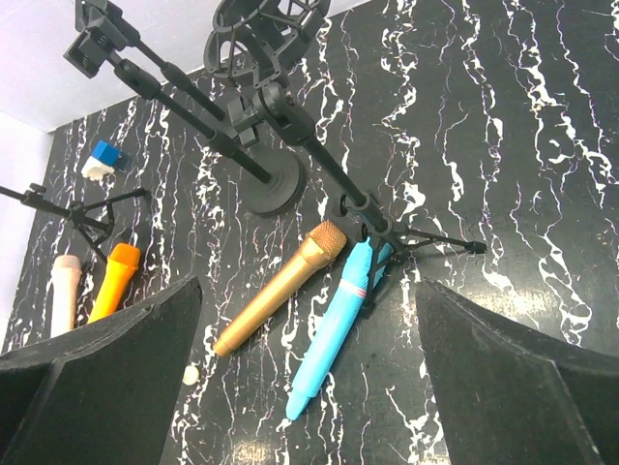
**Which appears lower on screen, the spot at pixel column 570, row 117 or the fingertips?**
the fingertips

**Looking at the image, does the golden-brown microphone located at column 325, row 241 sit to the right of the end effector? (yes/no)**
yes

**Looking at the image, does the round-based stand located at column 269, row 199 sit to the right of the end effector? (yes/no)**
no

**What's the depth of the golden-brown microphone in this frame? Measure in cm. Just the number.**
46.6

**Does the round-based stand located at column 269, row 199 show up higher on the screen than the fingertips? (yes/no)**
yes

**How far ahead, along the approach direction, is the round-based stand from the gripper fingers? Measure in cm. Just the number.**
32.3

